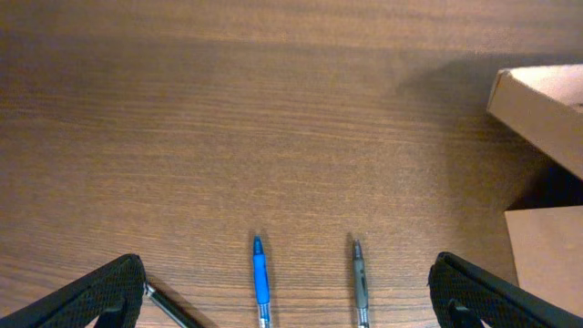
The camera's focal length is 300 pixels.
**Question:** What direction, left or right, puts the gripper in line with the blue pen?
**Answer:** Left.

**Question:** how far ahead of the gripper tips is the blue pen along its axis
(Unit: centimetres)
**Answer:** 12.5 centimeters.

